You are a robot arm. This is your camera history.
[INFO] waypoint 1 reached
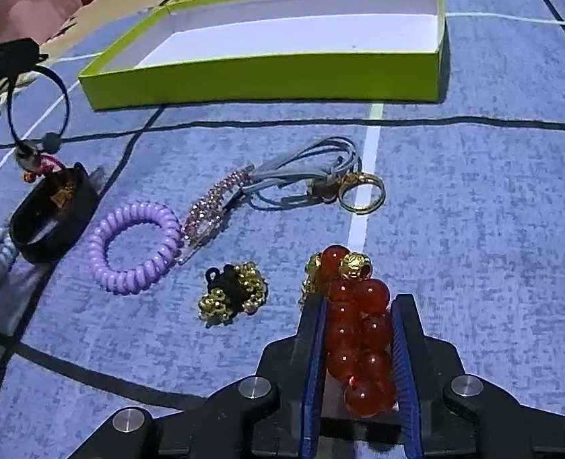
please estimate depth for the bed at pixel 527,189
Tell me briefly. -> Somewhere near 17 cm.
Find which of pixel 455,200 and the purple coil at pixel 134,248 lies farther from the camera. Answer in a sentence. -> The purple coil at pixel 134,248 is further away.
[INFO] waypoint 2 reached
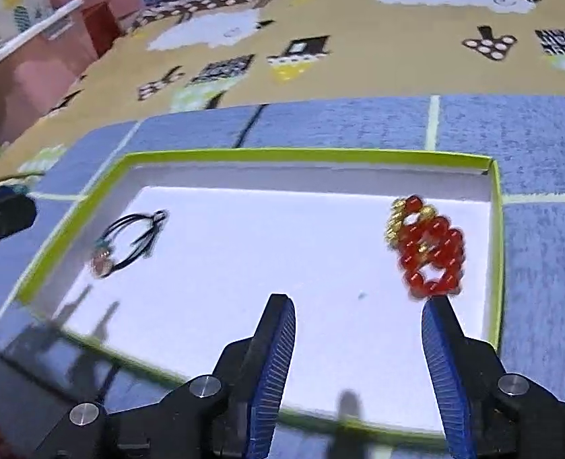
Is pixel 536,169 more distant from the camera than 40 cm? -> No
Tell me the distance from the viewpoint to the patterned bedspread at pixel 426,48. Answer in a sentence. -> The patterned bedspread at pixel 426,48 sits about 53 cm away.
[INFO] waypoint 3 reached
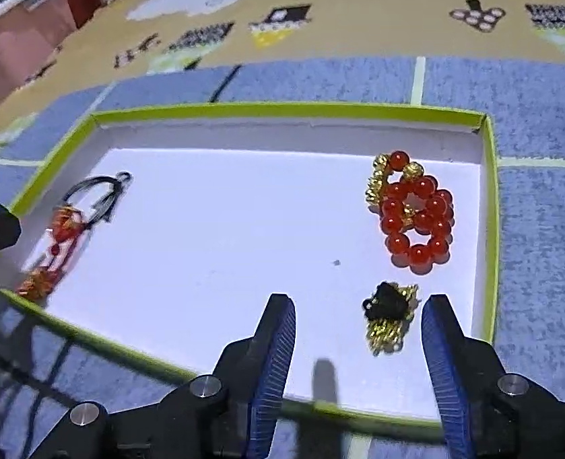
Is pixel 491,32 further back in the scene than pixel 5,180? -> Yes
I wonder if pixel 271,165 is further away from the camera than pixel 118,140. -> No
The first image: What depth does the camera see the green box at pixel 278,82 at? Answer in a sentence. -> It's about 25 cm away.
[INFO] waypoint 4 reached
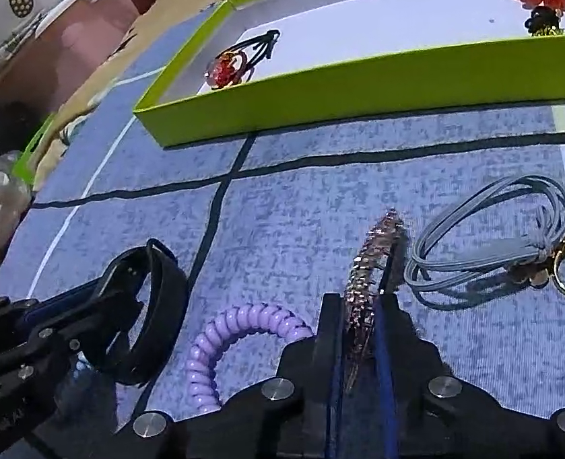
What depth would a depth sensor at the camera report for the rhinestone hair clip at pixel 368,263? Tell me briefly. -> 13 cm or so.
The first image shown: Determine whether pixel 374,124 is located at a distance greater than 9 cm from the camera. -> Yes
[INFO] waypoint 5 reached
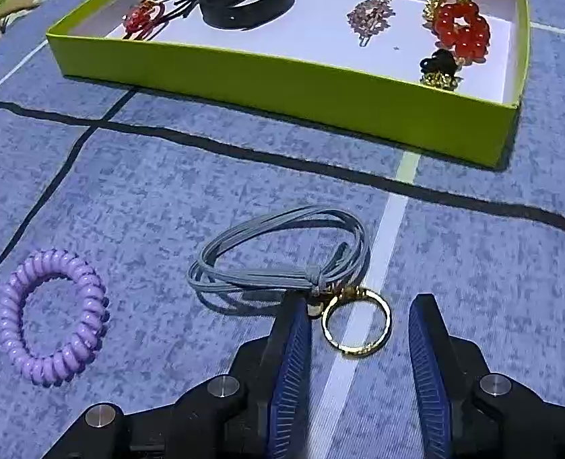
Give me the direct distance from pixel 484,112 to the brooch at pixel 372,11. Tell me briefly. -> roughly 13 cm
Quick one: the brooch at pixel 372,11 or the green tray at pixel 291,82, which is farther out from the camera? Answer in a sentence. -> The brooch is further.
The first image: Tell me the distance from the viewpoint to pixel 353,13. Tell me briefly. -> Approximately 33 cm.
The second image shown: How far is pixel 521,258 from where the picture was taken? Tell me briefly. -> Looks like 19 cm.
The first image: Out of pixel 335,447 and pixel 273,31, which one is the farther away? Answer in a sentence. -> It's pixel 273,31.
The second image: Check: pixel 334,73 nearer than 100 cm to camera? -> Yes
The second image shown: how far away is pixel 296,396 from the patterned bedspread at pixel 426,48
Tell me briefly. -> Estimated: 53 cm.
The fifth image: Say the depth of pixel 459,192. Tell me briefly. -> 15 cm.
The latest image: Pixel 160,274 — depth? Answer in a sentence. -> I'd say 14 cm.
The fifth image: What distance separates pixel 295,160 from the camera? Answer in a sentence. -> It's about 17 cm away.
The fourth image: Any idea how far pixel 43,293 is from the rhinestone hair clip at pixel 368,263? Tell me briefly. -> Roughly 23 cm in a straight line.
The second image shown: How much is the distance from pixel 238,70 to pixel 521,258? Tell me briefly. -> Best guess: 55 cm.
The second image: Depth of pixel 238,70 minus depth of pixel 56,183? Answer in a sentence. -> The gap is 22 cm.
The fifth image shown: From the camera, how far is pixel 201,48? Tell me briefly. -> Roughly 17 cm from the viewpoint.
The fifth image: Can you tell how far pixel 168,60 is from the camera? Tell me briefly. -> Roughly 19 cm.
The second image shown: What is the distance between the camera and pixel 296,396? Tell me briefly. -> Close to 18 cm.
